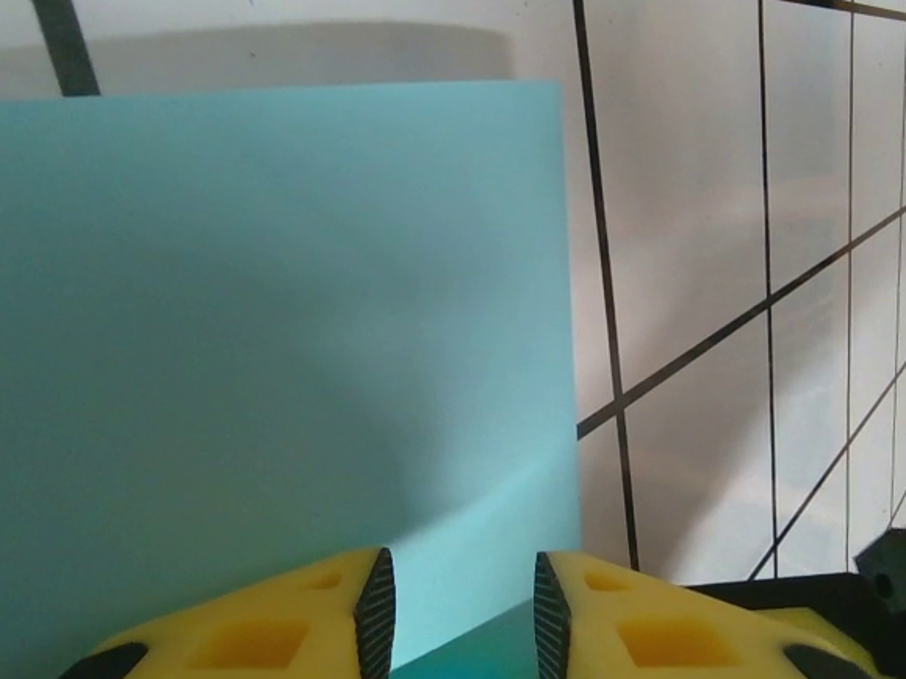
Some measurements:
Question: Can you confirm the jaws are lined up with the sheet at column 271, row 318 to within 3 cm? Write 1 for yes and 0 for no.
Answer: 0

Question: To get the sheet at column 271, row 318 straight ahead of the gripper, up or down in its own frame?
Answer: Up.

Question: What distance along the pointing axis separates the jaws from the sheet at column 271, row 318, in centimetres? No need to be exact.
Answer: ~1 cm.

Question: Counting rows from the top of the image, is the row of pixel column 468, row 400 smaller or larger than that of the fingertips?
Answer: Smaller.

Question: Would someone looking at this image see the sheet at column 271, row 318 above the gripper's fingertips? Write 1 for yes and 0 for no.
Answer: 1.

